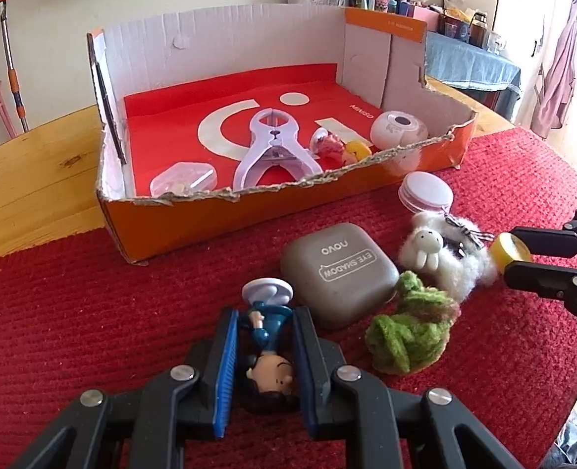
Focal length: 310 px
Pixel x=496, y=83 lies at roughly 43.7 inches from the camera.
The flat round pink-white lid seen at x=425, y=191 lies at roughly 7.6 inches from the camera.
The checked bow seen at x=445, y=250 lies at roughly 5.8 inches from the camera.
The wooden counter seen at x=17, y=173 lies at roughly 8.7 inches from the camera.
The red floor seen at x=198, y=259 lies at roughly 6.1 inches from the camera.
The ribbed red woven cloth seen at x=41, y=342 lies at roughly 4.4 inches from the camera.
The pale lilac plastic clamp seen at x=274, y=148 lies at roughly 7.8 inches from the camera.
